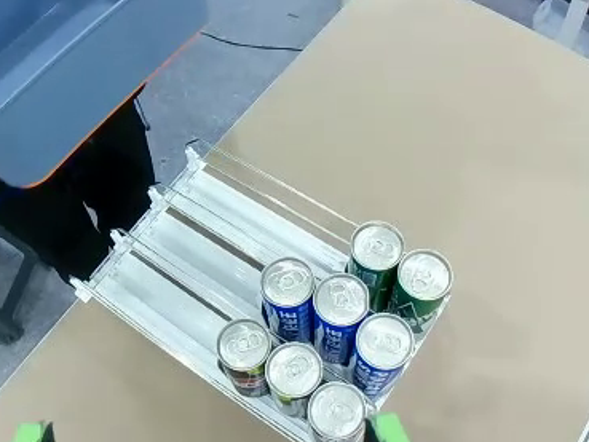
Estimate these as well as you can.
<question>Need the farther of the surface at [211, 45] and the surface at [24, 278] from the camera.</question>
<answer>The surface at [211, 45].</answer>
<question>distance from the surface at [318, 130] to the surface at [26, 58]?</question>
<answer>0.398 m.</answer>
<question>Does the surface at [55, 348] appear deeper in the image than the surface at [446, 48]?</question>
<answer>No.</answer>
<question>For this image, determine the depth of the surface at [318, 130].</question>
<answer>0.787 m.</answer>
